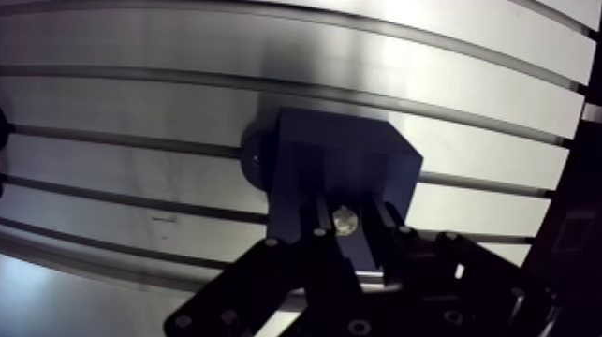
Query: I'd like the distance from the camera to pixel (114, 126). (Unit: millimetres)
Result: 234 mm.
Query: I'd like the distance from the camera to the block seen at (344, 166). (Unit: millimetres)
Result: 179 mm.
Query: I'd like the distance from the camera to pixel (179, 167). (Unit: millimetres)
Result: 249 mm.
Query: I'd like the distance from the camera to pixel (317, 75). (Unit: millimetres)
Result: 228 mm.
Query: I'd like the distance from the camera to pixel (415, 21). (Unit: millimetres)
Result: 216 mm.
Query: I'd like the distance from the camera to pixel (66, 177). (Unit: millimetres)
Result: 247 mm.
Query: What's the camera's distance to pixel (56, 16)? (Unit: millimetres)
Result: 198 mm.
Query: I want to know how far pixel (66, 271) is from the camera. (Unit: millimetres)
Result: 272 mm.
